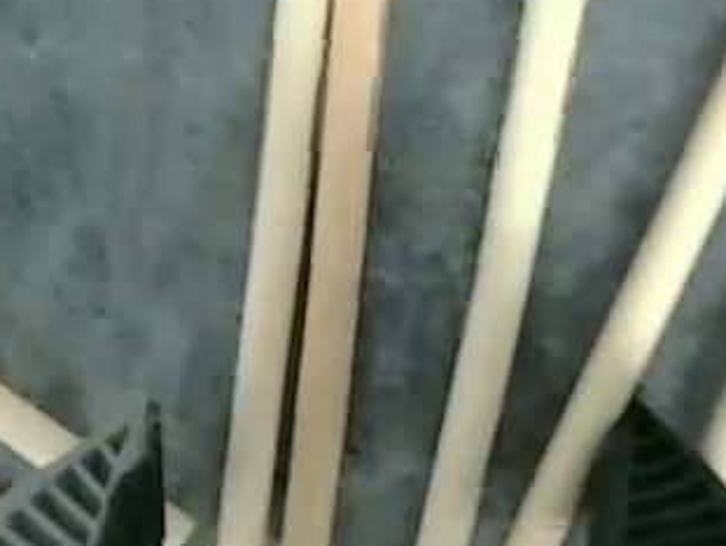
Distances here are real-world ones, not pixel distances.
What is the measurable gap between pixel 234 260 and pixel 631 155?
0.154 ft

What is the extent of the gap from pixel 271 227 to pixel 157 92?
0.021 metres

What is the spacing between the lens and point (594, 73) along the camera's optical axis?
0.116 metres

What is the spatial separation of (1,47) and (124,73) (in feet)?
0.048

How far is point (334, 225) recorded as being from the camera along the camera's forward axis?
0.122 m

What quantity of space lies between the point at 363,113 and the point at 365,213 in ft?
0.041

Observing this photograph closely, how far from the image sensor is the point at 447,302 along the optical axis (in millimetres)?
128

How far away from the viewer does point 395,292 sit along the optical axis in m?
0.128

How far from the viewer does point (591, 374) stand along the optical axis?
125mm

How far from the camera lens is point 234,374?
0.134 metres

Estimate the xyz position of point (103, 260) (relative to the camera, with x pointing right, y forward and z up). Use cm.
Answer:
(-3.2, 12.9, 0.2)

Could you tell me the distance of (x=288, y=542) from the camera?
0.137m

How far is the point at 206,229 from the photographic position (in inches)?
5.01

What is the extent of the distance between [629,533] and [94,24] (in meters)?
0.078

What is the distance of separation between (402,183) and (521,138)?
0.57 inches

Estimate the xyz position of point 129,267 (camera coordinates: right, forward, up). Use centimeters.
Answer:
(-2.9, 12.9, 0.1)

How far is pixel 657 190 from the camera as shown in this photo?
0.398 feet

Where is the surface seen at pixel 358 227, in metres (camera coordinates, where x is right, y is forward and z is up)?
(-0.001, 0.123, 0.005)
